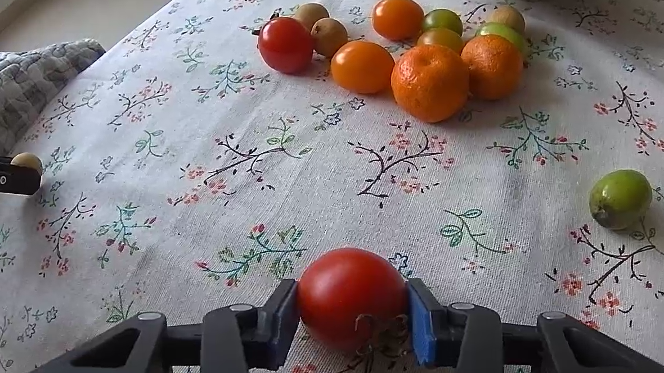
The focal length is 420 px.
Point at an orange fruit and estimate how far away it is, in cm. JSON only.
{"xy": [431, 80], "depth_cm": 19.6}
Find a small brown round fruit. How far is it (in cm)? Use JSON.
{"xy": [331, 35], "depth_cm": 25.4}
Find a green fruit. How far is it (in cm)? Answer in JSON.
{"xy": [622, 194], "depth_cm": 15.5}
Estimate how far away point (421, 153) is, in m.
0.209
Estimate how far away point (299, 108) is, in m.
0.241
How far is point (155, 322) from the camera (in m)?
0.086
